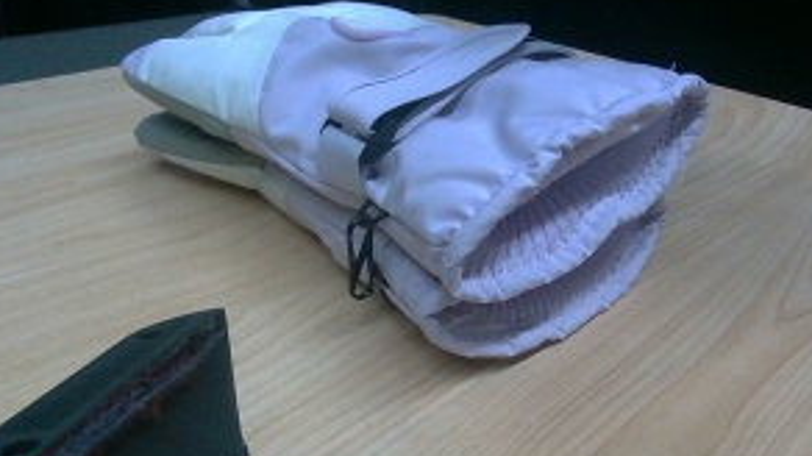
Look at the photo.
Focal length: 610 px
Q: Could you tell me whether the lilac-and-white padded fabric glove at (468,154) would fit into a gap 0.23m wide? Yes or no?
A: Yes.
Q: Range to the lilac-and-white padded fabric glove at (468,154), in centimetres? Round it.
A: Approx. 16cm.
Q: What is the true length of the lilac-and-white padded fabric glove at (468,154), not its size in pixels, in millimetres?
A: Approx. 235mm.
